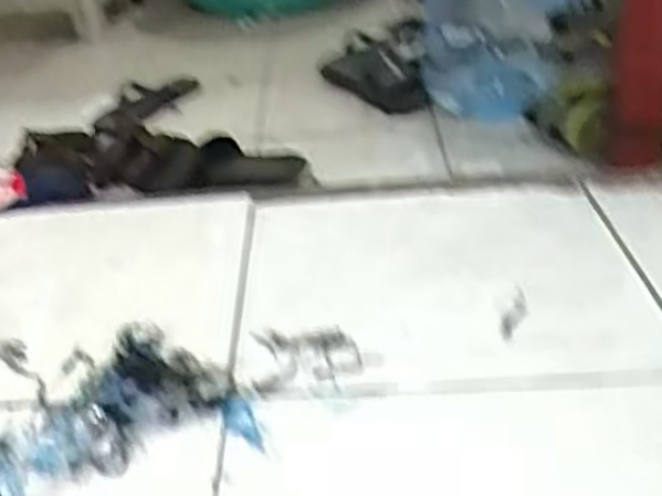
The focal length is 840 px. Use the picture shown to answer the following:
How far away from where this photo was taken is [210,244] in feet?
3.124

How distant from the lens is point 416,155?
1.294 meters

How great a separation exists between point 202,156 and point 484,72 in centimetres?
46.1

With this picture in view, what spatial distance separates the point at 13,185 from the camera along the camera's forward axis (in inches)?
42.36

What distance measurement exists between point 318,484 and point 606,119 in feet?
2.406

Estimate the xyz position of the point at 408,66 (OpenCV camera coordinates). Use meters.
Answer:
(0.144, -0.343, 1.593)

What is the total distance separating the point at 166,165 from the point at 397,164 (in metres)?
0.353

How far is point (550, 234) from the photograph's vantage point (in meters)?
0.905

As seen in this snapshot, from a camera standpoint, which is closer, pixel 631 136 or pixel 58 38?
pixel 631 136

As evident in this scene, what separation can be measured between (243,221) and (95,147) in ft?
1.534

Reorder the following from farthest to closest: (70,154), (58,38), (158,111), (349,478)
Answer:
(58,38) > (158,111) > (70,154) > (349,478)

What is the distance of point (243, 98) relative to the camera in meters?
1.455

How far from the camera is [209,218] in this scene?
100.0cm

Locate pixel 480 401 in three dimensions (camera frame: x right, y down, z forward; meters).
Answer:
(0.121, 0.125, 0.712)

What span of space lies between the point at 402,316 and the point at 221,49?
113.1 cm

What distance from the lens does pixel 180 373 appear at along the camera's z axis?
74.9cm

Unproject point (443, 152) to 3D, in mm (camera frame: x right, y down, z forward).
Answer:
(168, -144, 1282)

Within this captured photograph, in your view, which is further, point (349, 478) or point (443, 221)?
point (443, 221)

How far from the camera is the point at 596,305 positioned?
2.588 ft

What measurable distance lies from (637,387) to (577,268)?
0.150 m

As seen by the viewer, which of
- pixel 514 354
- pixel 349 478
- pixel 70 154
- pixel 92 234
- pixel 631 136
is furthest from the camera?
pixel 70 154

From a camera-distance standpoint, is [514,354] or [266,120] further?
[266,120]

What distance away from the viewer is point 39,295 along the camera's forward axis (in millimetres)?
895
